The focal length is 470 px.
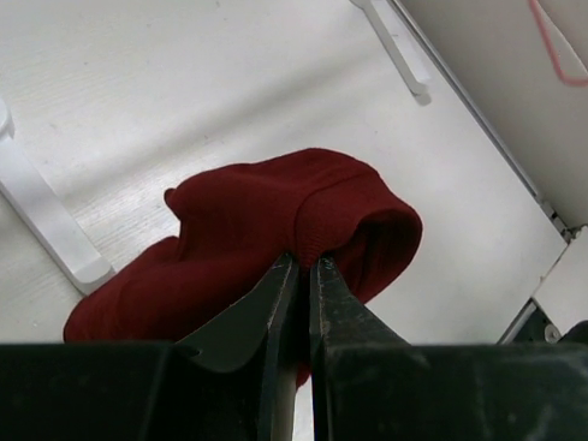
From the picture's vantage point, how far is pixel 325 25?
632 mm

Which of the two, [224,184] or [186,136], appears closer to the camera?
[224,184]

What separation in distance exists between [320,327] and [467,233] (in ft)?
1.90

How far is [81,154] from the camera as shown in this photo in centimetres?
45.9

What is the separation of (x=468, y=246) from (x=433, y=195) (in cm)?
8.3

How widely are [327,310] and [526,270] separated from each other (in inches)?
25.07

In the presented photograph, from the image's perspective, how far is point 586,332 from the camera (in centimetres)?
47.6

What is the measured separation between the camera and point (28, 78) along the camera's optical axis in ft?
1.51

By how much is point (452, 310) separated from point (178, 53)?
445mm

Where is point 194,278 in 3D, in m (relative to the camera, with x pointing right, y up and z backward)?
(-0.036, -0.021, -0.175)

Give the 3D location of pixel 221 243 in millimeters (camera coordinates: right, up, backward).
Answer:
(-26, -8, -176)

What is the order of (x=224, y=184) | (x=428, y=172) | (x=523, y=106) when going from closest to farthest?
(x=224, y=184) < (x=428, y=172) < (x=523, y=106)

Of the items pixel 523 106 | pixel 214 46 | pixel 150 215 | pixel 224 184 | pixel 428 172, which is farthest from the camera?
pixel 523 106

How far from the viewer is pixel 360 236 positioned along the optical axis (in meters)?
0.16

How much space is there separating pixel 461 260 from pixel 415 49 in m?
0.32

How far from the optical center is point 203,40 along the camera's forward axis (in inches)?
21.66

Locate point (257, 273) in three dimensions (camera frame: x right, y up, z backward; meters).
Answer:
(-0.012, -0.018, -0.163)

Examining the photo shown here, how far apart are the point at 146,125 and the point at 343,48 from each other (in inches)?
11.57

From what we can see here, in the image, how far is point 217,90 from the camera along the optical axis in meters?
0.54

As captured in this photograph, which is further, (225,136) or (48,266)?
(225,136)

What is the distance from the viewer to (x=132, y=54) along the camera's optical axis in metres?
0.51

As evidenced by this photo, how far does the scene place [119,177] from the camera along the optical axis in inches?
18.36

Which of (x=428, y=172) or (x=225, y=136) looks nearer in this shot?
(x=225, y=136)
